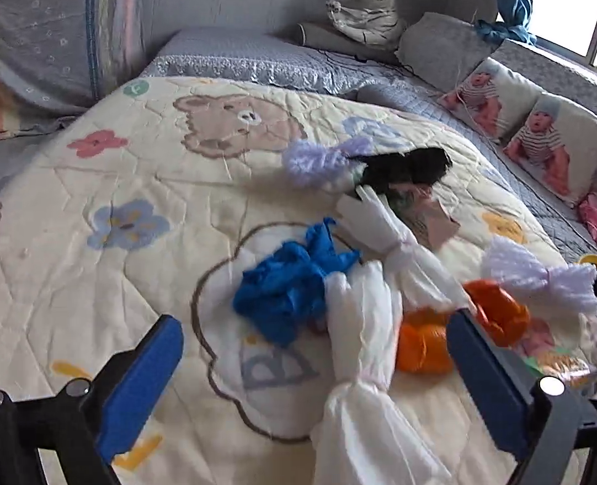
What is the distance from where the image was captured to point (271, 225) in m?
0.317

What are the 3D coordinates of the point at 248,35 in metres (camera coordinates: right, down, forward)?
(-0.329, -1.289, 1.829)

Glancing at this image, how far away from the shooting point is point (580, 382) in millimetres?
202

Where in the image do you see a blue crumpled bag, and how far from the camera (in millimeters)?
(287, 283), 228 millimeters

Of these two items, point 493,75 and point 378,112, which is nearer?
point 378,112

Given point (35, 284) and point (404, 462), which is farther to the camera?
point (35, 284)

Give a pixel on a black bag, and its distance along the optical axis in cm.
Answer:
(403,168), 34.6 cm

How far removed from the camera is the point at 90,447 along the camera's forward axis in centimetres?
4.9

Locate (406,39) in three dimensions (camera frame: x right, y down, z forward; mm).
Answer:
(731, -1387, 1940)

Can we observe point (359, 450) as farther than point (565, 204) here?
No

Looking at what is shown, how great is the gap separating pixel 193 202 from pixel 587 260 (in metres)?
0.600

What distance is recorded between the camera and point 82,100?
1523mm

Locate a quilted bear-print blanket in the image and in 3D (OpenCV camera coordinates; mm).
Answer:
[38, 289], at (-203, 40, 206)

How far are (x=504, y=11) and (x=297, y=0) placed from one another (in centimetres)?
135.3

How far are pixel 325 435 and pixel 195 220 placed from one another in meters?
0.224

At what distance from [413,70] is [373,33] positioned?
364 mm

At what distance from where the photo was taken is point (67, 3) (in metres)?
1.124

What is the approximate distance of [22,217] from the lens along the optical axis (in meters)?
0.256

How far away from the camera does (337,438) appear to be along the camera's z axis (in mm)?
136

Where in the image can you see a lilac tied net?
(540, 272)

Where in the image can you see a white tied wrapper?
[364, 399]

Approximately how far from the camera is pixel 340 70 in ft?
4.795
